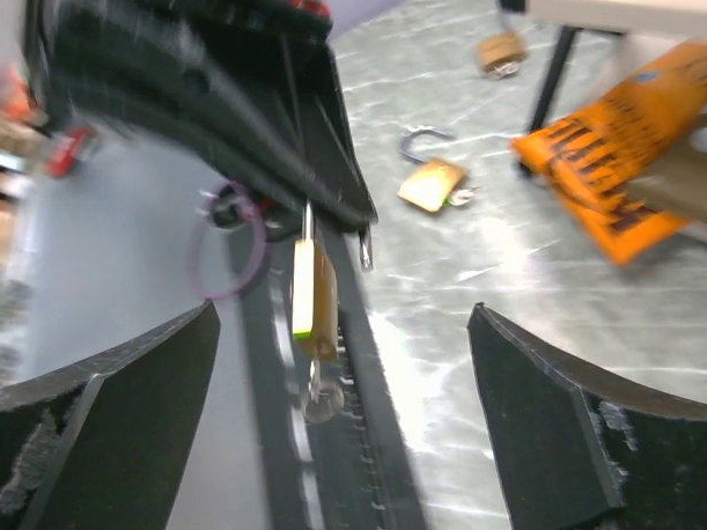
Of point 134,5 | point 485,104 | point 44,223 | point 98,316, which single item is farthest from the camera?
point 44,223

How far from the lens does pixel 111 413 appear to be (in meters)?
0.088

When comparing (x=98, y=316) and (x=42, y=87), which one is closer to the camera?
(x=42, y=87)

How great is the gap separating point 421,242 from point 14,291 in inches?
26.42

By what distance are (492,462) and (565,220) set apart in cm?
25.3

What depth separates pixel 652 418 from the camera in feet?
0.200

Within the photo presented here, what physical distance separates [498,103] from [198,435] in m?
0.538

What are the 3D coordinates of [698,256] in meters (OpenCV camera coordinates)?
(0.316, -0.008, 0.409)

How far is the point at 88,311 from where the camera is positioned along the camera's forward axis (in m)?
0.675

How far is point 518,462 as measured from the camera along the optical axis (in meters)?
0.105

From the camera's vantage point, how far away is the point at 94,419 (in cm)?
8.3

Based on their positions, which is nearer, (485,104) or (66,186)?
(485,104)

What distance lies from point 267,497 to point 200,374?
37.6cm

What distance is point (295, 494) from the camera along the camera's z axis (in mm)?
444

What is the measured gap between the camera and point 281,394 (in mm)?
498

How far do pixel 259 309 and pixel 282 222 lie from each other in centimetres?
12.1

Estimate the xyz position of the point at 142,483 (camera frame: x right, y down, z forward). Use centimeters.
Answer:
(-4.7, 4.9, 10.1)

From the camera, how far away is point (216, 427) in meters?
0.509

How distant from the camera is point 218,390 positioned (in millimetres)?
530

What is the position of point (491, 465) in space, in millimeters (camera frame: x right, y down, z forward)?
(121, 176, 397)

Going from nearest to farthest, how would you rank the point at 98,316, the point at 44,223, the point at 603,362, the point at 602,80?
the point at 603,362
the point at 602,80
the point at 98,316
the point at 44,223

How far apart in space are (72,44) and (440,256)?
1.365 ft

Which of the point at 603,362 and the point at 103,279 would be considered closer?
the point at 603,362
